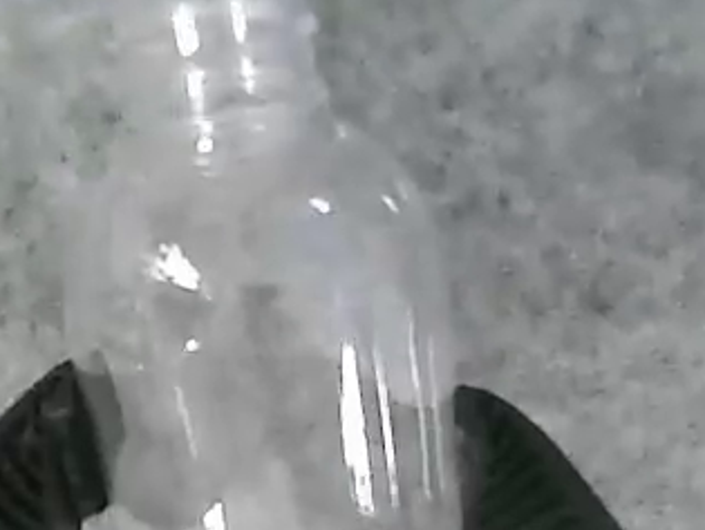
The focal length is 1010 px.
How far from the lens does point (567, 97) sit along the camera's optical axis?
12.3cm

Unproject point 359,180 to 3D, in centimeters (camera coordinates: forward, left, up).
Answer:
(12.2, -0.1, 1.0)

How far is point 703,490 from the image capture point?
14.9 cm

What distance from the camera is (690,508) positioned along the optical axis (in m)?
0.151

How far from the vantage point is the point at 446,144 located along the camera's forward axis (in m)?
0.125

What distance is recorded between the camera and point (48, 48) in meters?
0.117

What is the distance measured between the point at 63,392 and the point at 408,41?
58 mm

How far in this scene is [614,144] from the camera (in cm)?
12.6

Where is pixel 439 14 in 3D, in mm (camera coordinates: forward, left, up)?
(118, -10, 29)

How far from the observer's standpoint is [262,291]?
0.125 metres

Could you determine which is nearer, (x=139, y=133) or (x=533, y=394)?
(x=139, y=133)

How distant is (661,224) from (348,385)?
0.045m

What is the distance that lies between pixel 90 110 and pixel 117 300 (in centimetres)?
2.4

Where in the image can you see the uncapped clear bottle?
(258,356)

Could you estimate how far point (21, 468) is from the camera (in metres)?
0.107

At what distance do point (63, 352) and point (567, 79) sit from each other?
0.073 meters
